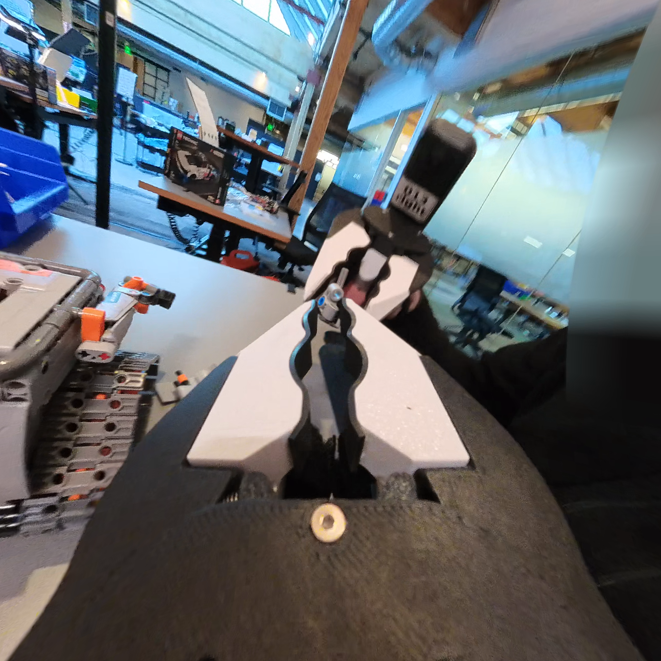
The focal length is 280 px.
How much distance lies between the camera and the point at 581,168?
5.575 ft

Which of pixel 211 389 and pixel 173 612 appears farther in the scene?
pixel 211 389

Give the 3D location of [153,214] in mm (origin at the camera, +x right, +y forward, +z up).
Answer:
(-1891, 2967, 1236)

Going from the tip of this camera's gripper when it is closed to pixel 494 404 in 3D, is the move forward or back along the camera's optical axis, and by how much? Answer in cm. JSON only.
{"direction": "forward", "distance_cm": 22.9}

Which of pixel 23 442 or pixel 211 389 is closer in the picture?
pixel 211 389

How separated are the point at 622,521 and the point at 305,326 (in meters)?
0.27

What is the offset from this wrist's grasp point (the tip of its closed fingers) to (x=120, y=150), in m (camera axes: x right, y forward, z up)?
(-3.394, 4.334, 2.900)

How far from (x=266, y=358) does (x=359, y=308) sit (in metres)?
0.05

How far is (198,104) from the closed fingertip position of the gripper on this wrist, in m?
2.15

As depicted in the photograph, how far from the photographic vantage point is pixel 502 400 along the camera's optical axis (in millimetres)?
371

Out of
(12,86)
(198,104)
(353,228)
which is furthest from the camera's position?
(12,86)

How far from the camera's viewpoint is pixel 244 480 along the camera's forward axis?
59 millimetres

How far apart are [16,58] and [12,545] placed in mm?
3233

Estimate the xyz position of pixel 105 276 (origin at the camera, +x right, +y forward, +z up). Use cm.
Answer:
(-30.2, 37.3, 7.2)

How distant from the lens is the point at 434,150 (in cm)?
21.5

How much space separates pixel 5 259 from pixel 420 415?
22.4 centimetres

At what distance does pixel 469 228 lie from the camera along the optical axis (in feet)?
8.10

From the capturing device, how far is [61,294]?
0.14m

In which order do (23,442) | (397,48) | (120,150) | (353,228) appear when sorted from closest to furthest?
(23,442)
(353,228)
(397,48)
(120,150)

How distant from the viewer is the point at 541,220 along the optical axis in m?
1.86

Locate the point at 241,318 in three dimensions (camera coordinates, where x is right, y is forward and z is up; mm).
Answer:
(-134, 418, 18)

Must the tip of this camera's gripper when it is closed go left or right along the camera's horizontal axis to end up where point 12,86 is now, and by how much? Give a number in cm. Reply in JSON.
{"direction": "left", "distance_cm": 204.3}

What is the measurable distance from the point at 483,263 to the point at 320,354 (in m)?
2.28

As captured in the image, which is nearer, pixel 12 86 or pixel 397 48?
pixel 12 86

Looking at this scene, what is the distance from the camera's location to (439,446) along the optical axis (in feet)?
0.22

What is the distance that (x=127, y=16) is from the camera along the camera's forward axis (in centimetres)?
469.4

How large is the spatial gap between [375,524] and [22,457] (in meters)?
0.15
